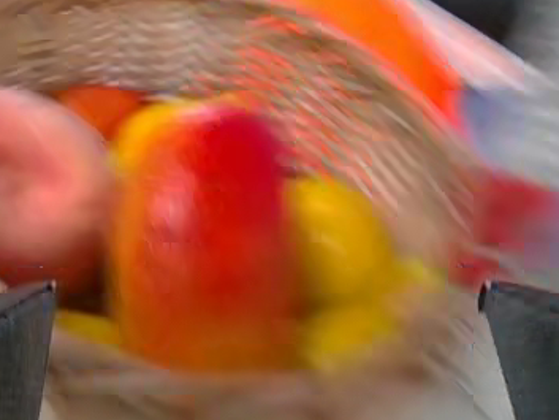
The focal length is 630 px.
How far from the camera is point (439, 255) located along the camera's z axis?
0.780 ft

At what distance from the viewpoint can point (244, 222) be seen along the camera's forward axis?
0.17 m

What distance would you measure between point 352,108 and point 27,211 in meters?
0.15

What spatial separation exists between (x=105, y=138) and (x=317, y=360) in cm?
12.8

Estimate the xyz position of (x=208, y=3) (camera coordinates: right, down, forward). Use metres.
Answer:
(-0.031, -0.087, 0.273)

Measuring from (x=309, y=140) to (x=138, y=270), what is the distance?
0.471 feet

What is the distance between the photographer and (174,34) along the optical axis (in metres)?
0.28

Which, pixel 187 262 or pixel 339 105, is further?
pixel 339 105

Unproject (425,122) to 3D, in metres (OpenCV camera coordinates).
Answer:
(0.055, -0.033, 0.252)

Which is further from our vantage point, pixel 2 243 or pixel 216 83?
pixel 216 83

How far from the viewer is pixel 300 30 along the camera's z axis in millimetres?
274

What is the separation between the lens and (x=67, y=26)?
251mm

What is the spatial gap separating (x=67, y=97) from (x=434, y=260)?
164 millimetres

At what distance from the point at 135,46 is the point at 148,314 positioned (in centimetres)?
15.5

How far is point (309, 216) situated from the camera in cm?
24.9

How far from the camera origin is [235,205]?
173mm

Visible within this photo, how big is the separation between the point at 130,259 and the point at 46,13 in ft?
0.41

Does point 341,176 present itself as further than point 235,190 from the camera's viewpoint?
Yes

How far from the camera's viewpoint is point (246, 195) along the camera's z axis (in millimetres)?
176

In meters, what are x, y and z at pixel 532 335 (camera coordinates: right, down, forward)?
(0.036, 0.018, 0.091)

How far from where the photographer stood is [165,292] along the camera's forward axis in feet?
0.53
